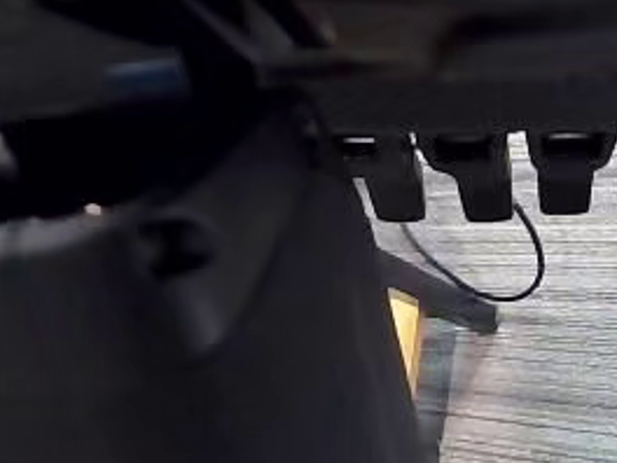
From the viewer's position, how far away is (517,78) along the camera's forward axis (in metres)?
0.057

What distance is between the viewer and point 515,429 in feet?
1.924

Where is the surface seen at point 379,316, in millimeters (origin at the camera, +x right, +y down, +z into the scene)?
(6, 8, 63)

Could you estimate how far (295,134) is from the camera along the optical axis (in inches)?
2.32

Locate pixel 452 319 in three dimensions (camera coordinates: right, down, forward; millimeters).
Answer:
(122, 76, 602)

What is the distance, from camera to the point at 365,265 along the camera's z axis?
63mm

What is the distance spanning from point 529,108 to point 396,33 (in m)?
0.017

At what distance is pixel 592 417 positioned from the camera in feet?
1.793

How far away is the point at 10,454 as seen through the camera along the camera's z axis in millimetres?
46

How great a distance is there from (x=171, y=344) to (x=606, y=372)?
576mm

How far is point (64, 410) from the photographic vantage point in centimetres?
4.6

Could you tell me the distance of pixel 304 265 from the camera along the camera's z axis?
0.177ft

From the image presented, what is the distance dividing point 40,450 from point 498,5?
0.041 m

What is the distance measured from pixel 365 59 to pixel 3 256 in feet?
0.092

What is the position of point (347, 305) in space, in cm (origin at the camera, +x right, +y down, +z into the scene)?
(0.3, 0.6, 5.7)

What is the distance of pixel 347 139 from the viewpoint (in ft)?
0.244
